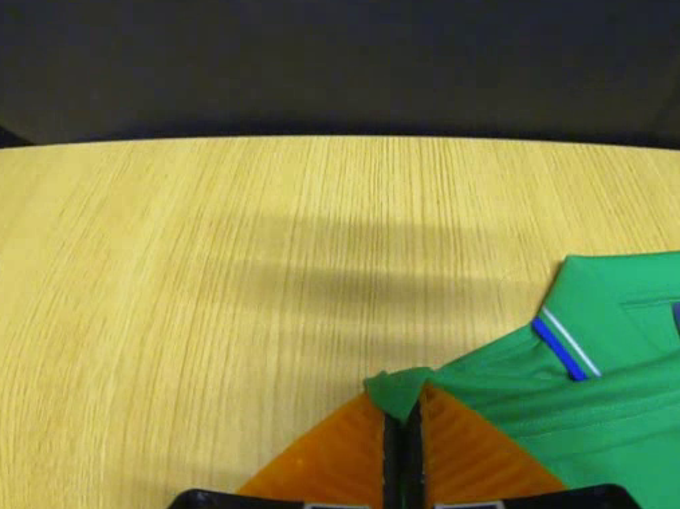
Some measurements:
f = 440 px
1. 0.09 m: is point [209, 414] farther than that from the camera?
A. No
B. Yes
B
2. How far off is point [381, 6] from whoever took this picture?
A. 0.188 m
B. 0.306 m
C. 0.116 m
D. 0.071 m
A
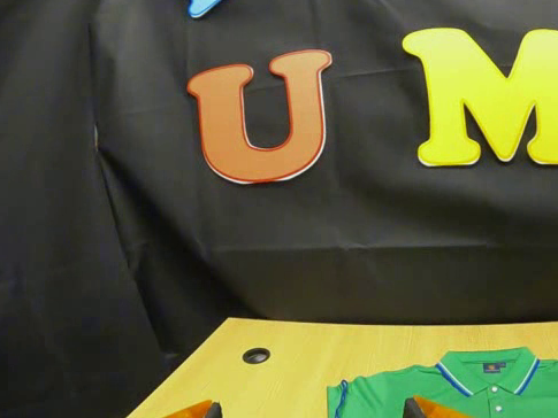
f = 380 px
3. 0.3 m: is point [289, 122] farther than that from the camera?
A. No
B. Yes
B
4. How far off is point [55, 394] from whoever took this picture?
A. 0.329 m
B. 0.622 m
B
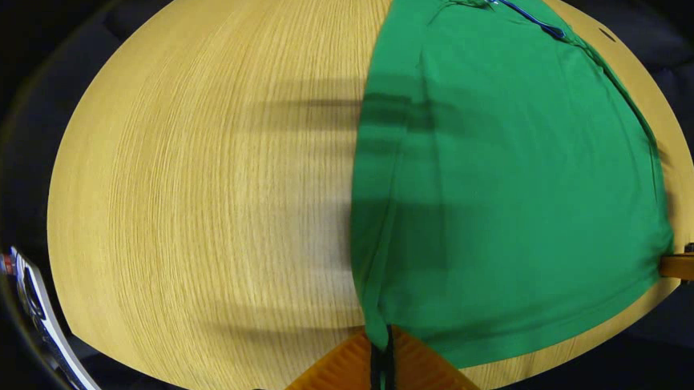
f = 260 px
5. 0.14 m: is point [416, 131] farther than that from the camera?
A. Yes
B. No
A
6. How far off is point [494, 89] from whoever took this picture?
A. 0.092 m
B. 0.047 m
C. 0.355 m
D. 0.181 m
D
